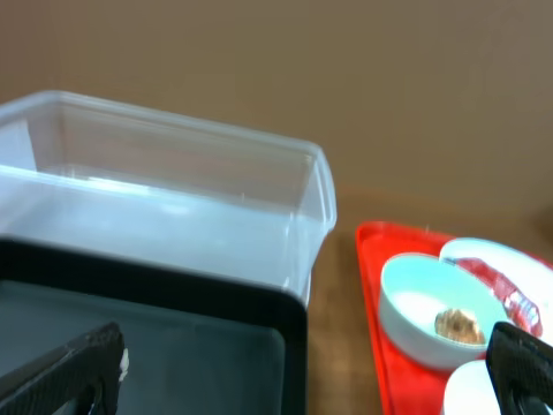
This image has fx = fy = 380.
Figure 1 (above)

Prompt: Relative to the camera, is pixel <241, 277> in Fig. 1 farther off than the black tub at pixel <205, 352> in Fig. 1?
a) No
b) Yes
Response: b

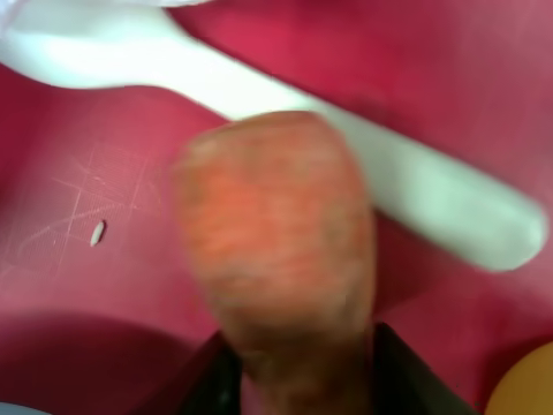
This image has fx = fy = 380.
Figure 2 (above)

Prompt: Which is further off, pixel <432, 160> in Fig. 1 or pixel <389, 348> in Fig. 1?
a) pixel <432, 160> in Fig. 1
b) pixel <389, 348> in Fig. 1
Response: a

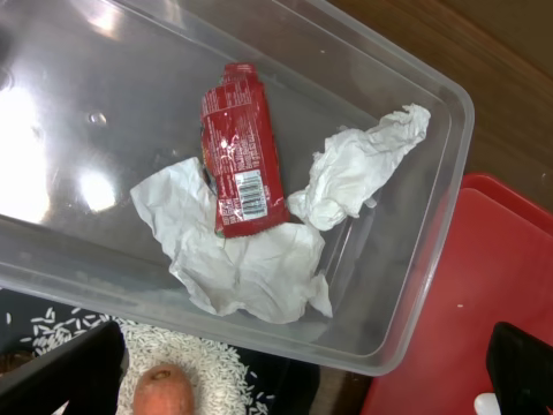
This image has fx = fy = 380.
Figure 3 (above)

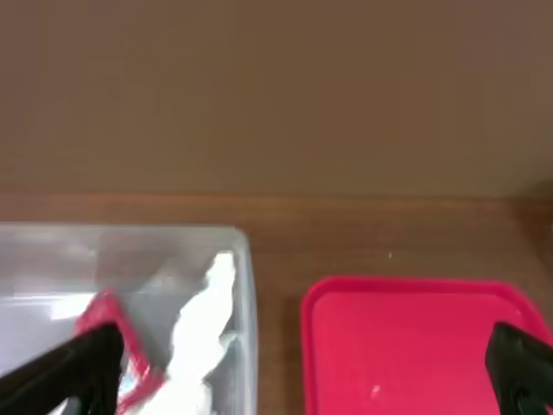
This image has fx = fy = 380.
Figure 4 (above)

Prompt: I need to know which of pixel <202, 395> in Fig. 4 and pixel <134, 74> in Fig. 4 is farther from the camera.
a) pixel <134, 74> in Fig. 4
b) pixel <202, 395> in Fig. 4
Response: a

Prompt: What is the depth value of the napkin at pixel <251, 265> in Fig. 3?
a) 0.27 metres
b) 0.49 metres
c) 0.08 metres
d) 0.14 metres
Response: a

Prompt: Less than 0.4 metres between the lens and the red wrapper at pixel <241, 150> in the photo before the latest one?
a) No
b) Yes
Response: b

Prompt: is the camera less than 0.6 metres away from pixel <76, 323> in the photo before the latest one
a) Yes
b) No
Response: a

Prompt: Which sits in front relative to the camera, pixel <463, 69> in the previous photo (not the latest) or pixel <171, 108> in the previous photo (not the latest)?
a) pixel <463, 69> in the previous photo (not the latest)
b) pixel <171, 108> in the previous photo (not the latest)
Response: b

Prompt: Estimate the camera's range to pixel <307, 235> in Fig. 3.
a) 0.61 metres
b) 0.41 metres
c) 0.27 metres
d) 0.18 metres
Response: c

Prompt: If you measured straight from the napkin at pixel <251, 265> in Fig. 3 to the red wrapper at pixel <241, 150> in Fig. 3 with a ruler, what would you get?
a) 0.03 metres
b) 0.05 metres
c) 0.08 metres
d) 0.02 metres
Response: c

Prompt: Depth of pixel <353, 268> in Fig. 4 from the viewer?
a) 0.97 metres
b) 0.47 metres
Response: b

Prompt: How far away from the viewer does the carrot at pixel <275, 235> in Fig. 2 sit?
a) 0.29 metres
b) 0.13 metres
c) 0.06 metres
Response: c

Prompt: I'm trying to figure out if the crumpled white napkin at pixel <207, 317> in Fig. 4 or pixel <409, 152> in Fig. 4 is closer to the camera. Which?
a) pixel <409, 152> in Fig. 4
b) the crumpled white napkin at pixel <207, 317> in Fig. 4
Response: b

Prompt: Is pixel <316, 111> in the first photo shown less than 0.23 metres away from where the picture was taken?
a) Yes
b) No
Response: b

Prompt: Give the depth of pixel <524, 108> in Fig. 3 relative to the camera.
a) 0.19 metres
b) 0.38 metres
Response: b

